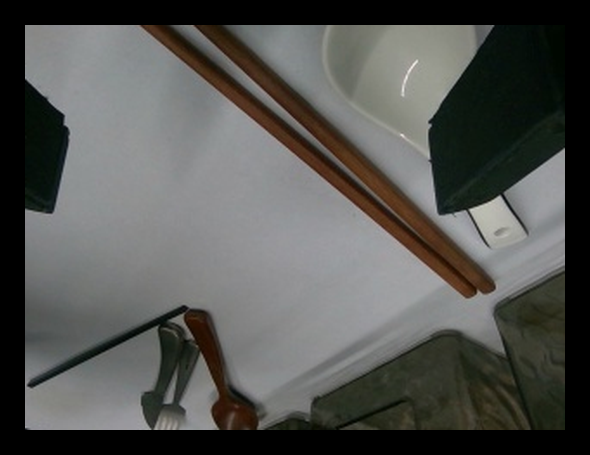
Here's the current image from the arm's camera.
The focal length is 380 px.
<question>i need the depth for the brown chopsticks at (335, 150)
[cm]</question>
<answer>About 15 cm</answer>
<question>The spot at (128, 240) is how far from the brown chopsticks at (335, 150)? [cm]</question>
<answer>About 13 cm</answer>
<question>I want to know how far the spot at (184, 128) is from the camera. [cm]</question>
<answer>About 15 cm</answer>
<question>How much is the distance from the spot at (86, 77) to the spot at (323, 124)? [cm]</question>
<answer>About 9 cm</answer>
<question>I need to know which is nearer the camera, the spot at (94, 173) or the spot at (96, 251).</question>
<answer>The spot at (94, 173)</answer>
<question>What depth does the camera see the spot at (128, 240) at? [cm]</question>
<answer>About 20 cm</answer>
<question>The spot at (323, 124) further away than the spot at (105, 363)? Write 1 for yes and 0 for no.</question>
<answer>0</answer>
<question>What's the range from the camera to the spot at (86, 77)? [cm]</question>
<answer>About 14 cm</answer>
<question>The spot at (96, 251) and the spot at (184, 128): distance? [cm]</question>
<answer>About 11 cm</answer>
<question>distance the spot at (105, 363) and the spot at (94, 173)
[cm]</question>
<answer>About 20 cm</answer>
